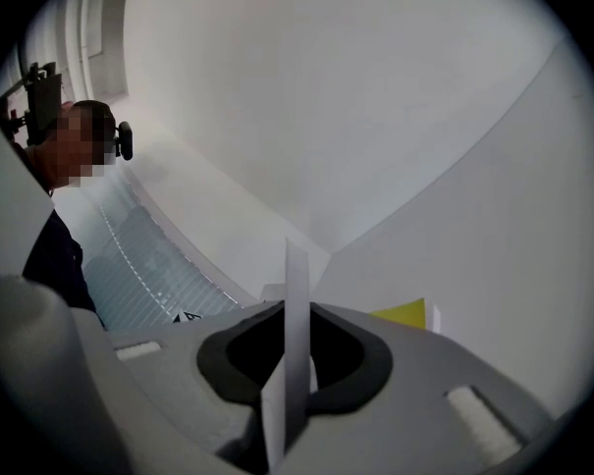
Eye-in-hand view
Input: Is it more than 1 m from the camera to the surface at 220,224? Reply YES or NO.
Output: NO
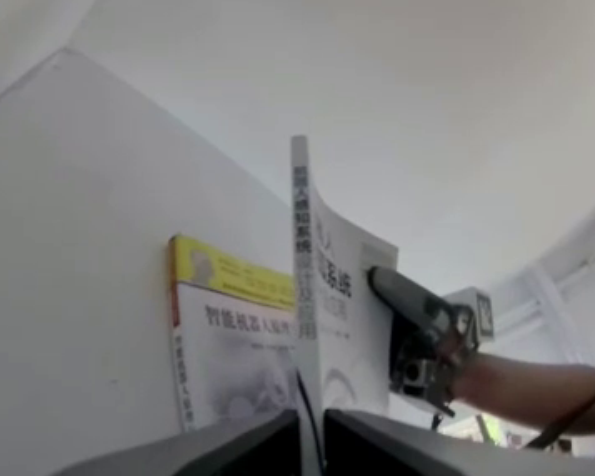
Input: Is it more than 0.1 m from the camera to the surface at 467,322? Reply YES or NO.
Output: YES
